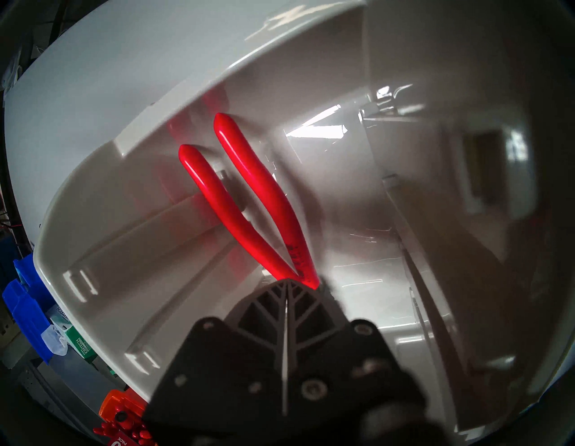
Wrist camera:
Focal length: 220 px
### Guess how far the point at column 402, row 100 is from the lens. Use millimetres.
About 113 mm.

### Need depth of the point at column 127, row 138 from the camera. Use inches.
About 3.8 in.

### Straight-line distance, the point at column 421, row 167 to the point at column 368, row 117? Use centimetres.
About 4.4 cm.

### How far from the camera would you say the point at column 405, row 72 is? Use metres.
About 0.103 m.

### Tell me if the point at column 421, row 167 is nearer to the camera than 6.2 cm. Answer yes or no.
No.

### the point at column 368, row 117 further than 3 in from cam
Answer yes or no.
Yes.

